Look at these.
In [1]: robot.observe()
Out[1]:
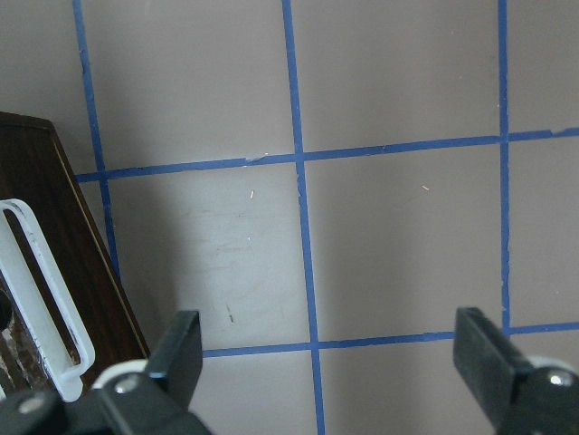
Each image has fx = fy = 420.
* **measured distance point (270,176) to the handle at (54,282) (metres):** 0.246
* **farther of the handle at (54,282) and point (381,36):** point (381,36)
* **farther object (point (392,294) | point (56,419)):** point (392,294)
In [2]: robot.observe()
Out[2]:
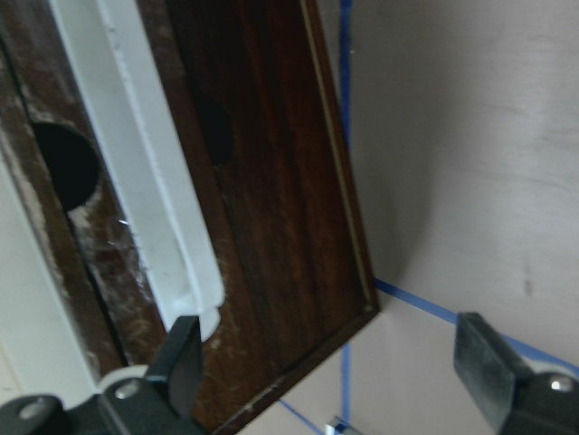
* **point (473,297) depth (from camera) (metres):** 0.281
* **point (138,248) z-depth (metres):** 0.201
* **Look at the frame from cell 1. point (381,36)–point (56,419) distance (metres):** 0.473
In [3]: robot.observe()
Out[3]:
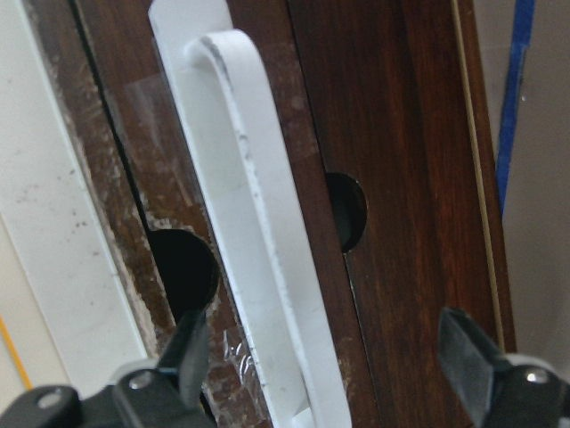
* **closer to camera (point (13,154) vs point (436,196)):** point (13,154)
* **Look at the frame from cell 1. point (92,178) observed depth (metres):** 0.501
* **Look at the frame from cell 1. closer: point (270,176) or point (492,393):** point (492,393)
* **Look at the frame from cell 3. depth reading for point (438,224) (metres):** 0.222
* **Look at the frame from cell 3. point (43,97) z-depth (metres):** 0.135
